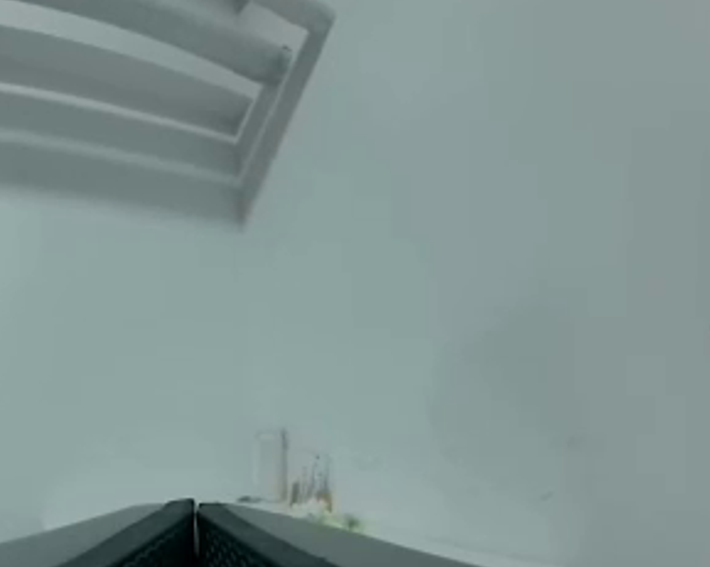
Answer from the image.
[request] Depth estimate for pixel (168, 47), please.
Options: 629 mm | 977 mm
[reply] 977 mm
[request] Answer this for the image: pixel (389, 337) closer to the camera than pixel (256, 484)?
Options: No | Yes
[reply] Yes
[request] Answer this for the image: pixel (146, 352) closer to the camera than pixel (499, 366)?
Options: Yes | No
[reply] No
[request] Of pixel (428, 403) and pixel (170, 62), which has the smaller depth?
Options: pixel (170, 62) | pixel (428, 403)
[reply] pixel (428, 403)
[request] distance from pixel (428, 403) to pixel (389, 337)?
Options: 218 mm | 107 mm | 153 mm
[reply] 153 mm
